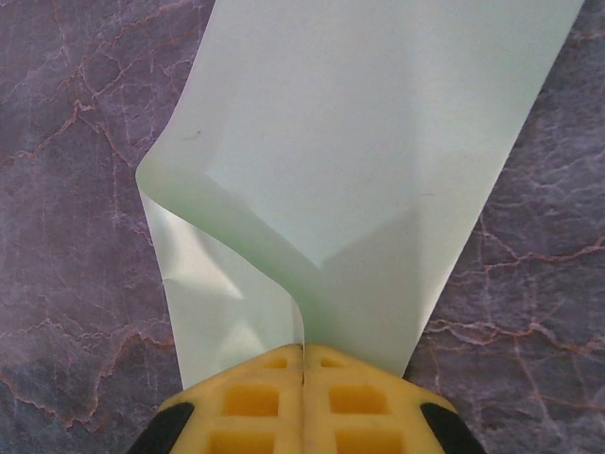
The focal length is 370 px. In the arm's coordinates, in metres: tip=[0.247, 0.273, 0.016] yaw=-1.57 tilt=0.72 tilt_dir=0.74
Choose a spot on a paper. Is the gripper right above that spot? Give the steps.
Paper: pixel (377, 142)
Where the gripper would land: (311, 361)
Offset right in the image ~ 0.019 m
Offset up in the image ~ 0.054 m
Image right, in the arm's axes = (cos(yaw), sin(yaw)) = (cos(-1.57), sin(-1.57)) = (0.001, -1.000)
Image up, in the arm's axes = (-sin(yaw), cos(yaw)) = (1.000, 0.001)
Move = offset right * image right + offset up * image up = 0.019 * (0.001, -1.000) + 0.054 * (1.000, 0.001) = (0.054, -0.019) m
Target = tip + move = (0.247, 0.273) + (0.054, -0.019) = (0.301, 0.254) m
Distance to move = sqrt(0.054**2 + (-0.019)**2) = 0.057 m
Lined up (within 0.02 m)? 0.057 >= 0.02, so no
